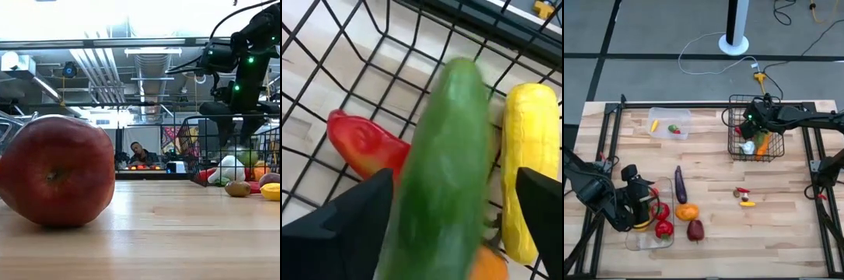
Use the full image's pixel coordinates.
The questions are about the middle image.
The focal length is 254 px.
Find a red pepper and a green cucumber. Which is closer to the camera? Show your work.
Red pepper: at (364, 144), depth ≈ 16.4 cm
Green cucumber: at (442, 179), depth ≈ 11.8 cm
Comparison: 11.8 < 16.4
Answer: green cucumber
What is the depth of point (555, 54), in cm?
20.8
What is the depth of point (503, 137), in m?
0.178
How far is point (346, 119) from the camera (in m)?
0.171
